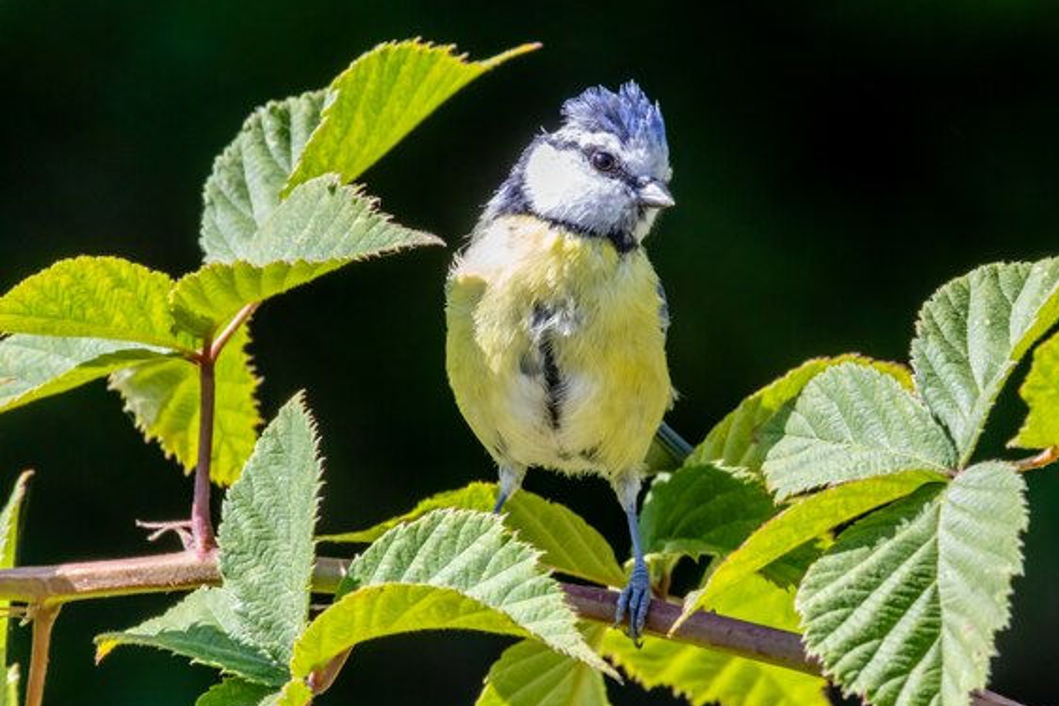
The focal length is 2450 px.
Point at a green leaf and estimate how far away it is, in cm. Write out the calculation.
Position in the image: (443, 592)
Opposite edges: (304, 633), (556, 584)
Apparent span = √((556 − 304)² + (633 − 584)²) = 257 px
Real span ≈ 4.9 cm
Distance = focal length × real span ÷ apparent span = 2450 × 4.9 ÷ 257 = 46.7 cm
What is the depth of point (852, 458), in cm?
50.0
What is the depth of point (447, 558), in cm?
47.2
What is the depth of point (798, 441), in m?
0.521
